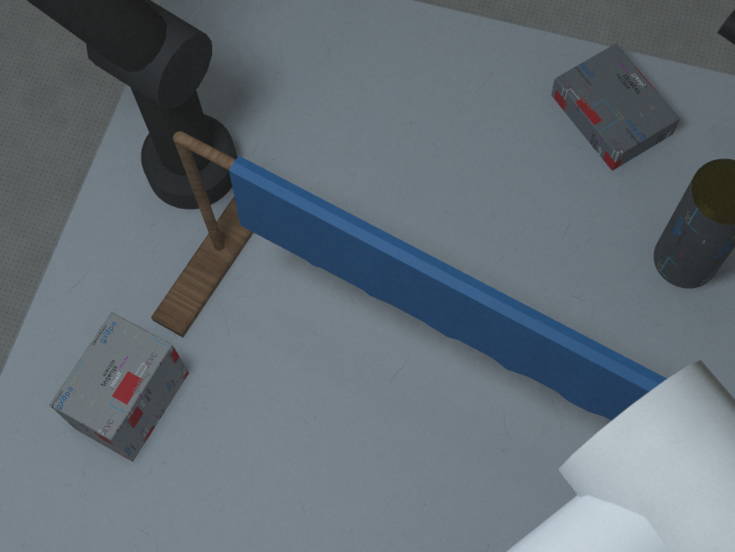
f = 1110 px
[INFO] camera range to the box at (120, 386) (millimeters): 816
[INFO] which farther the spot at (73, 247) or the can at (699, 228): spot at (73, 247)
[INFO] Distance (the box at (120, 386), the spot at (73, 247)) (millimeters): 177
